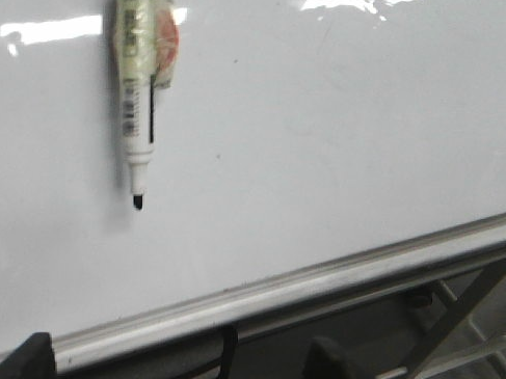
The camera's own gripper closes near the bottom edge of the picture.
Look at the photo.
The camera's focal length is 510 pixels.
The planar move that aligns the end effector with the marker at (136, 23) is 0.6 in left and 3.0 in up.
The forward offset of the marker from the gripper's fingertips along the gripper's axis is 4.9 in.
